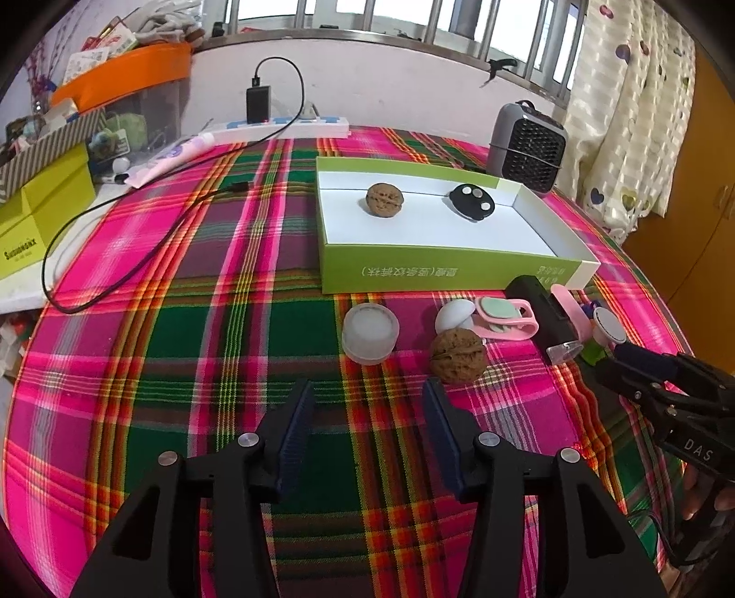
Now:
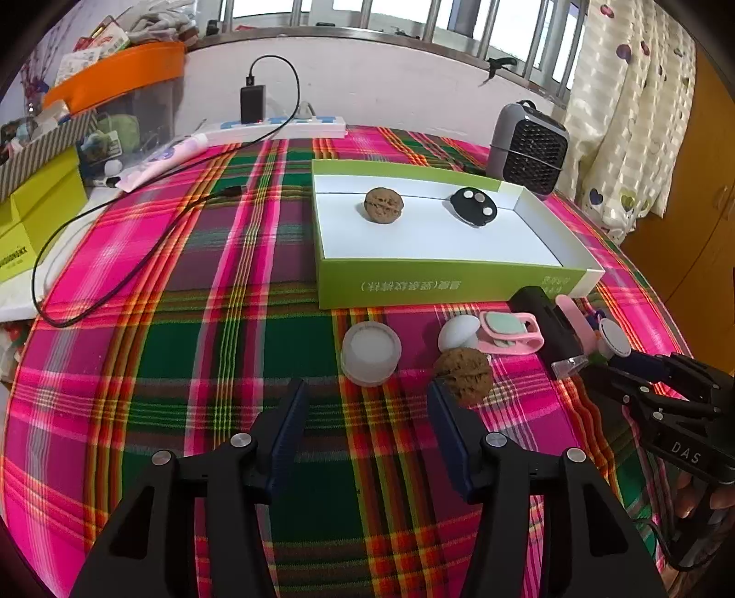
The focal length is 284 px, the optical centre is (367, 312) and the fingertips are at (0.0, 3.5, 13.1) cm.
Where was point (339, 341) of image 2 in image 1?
[341, 322]
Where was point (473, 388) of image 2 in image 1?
[468, 366]
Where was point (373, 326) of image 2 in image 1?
[373, 307]
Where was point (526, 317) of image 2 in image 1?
[521, 303]
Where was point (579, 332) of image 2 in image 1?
[574, 319]
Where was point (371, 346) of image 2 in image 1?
[371, 325]
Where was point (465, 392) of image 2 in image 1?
[460, 370]
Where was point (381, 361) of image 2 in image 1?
[380, 339]
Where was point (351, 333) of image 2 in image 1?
[351, 312]
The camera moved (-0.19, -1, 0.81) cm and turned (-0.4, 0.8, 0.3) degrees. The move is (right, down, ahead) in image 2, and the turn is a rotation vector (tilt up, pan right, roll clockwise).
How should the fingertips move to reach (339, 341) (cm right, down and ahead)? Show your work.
Match in image 1: (341, 322)
Lens distortion: small
Corrected for the turn = (341, 322) rotated by (0.4, -0.8, -0.3) degrees = (337, 320)
Parallax in y = 320 - 341 = -21 px
Pixels from centre = 320 - 312 = 8 px
Depth = (focal length · move down - pixels from centre · move ahead) / parallax = (284 · (-1) - 8 · 0.81) / (-21) = (-284 - 6.48) / (-21) = -290.48 / (-21) = 13.8 cm
Right of the camera = (x - centre x) · depth / focal length = (339 - 367) · 13.8 / 284 = -1.4 cm
Down from the camera = (y - centre y) · depth / focal length = (341 - 312) · 13.8 / 284 = 1.4 cm
From the fingertips = (right, down, depth) - fingertips = (-1.4, 1.4, 13.8) - (0.0, 3.5, 13.1) = (-1.4, -2.1, 0.7) cm
Between the fingers? maybe
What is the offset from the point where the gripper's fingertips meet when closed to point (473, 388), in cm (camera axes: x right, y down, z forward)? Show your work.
Match in image 1: (468, 366)
Lens distortion: too large to triangulate
Estimated depth ≈ 11.8 cm
Right of the camera ≈ 4.8 cm
Down from the camera ≈ 3.4 cm
From the fingertips = (right, down, depth) - fingertips = (4.8, 3.4, 11.8) - (0.0, 3.5, 13.1) = (4.8, -0.1, -1.3) cm
Between the fingers? maybe
